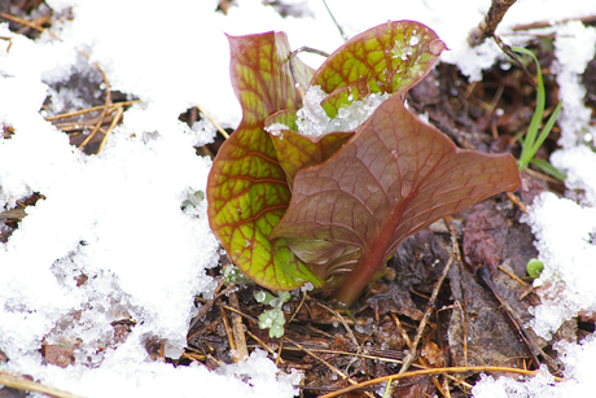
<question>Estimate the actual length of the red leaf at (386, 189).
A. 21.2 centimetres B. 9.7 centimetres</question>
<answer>B</answer>
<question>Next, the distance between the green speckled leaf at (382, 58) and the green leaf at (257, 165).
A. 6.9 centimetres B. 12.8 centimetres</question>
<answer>A</answer>
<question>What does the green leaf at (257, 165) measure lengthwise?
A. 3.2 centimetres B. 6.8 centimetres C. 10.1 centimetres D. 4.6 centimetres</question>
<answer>C</answer>
